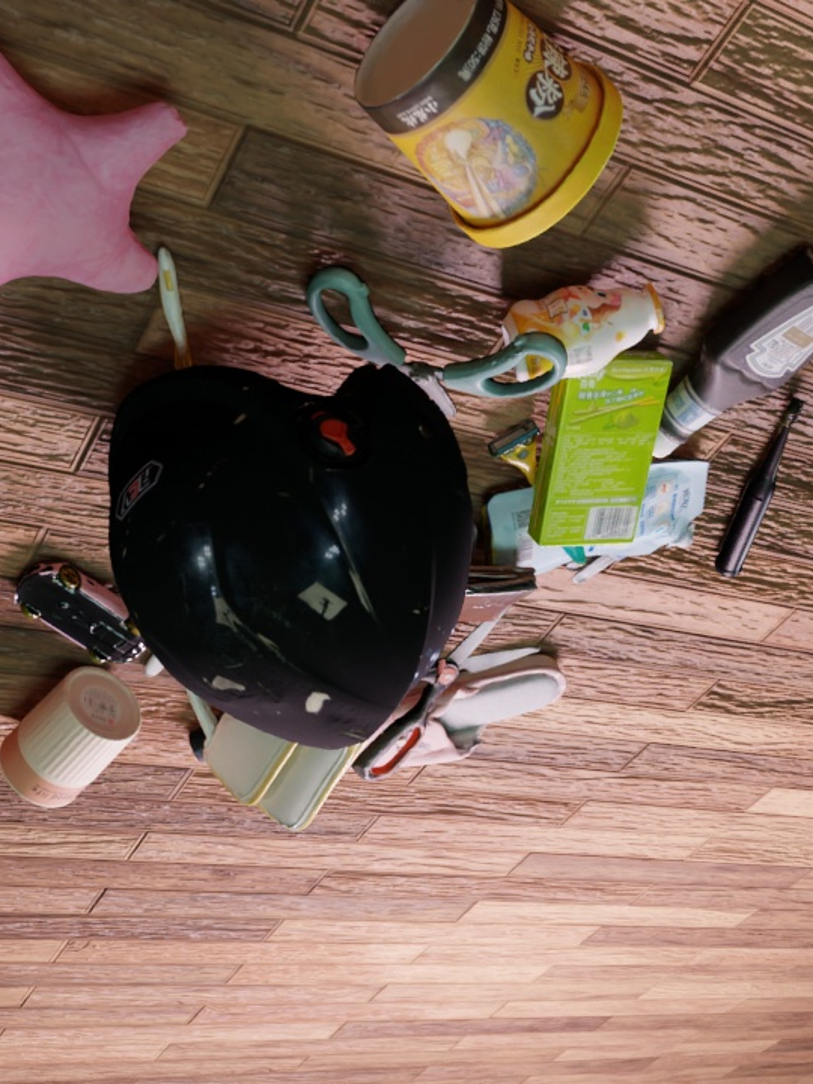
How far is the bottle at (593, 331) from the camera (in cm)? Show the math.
Edge pixels: (503, 332), (663, 330)
Real size across the line of sight ≈ 11.3 cm
Apparent size = √((663 - 503)² + (332 - 330)²) = 160 px
Focal length ≈ 1380 px
Distance from the camera = focal length × real size / apparent size = 1380 × 11.3 / 160 = 97.5 cm
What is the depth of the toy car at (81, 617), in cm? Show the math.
Edge pixels: (21, 574), (148, 655)
Real size across the line of sight ≈ 12.0 cm
Apparent size = √((148 - 21)² + (655 - 574)²) = 151 px
Distance from the camera = focal length × real size / apparent size = 1380 × 12.0 / 151 = 109.7 cm
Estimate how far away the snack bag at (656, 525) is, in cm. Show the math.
Edge pixels: (488, 544), (704, 504)
Real size across the line of sight ≈ 18.5 cm
Apparent size = √((704 - 488)² + (544 - 504)²) = 220 px
Distance from the camera = focal length × real size / apparent size = 1380 × 18.5 / 220 = 116.0 cm
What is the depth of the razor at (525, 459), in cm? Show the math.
Edge pixels: (495, 436), (586, 556)
Real size across the line of sight ≈ 12.0 cm
Apparent size = √((586 - 495)² + (556 - 436)²) = 151 px
Distance from the camera = focal length × real size / apparent size = 1380 × 12.0 / 151 = 109.7 cm
